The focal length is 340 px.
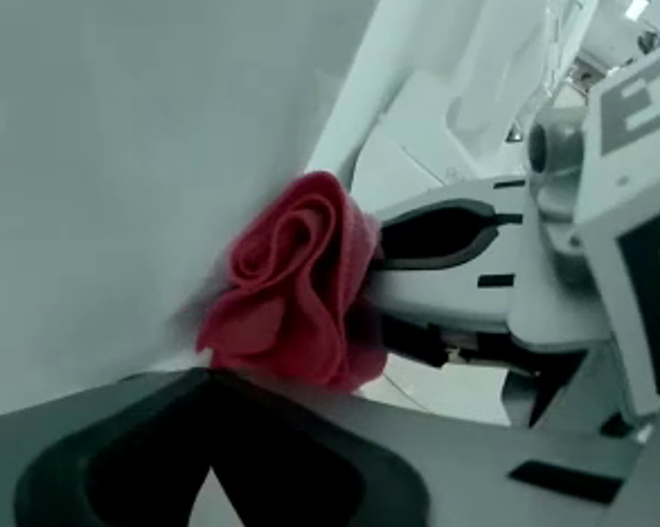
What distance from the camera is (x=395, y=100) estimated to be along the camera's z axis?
630mm

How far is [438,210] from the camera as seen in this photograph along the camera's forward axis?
17.1 cm

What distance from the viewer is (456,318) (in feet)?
0.400

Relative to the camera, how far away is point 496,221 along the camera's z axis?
0.500ft

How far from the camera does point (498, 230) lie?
0.474ft

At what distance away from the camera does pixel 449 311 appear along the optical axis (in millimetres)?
123

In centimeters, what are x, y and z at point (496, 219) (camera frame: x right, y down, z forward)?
(7.3, -1.7, 15.2)

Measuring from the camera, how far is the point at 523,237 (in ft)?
0.448

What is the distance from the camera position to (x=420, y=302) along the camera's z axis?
0.419 ft

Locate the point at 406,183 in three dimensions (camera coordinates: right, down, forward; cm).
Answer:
(13.4, -13.2, 59.5)

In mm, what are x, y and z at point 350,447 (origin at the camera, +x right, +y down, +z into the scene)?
(6, 39, 73)

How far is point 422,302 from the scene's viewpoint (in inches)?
5.01
